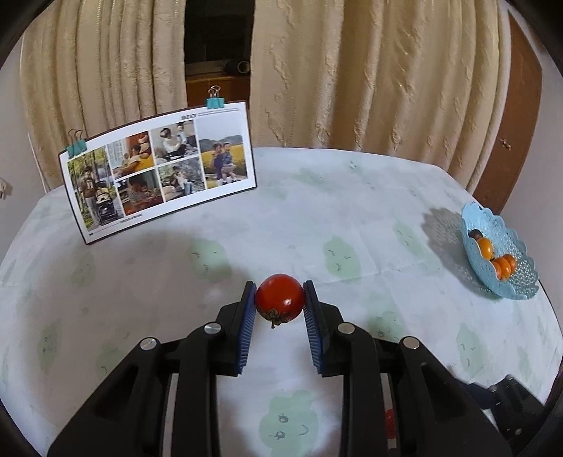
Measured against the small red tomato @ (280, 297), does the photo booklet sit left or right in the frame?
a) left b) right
a
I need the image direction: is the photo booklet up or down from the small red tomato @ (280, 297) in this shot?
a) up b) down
a
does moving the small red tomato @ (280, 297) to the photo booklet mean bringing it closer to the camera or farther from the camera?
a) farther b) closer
a
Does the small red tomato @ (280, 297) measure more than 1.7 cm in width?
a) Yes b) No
a
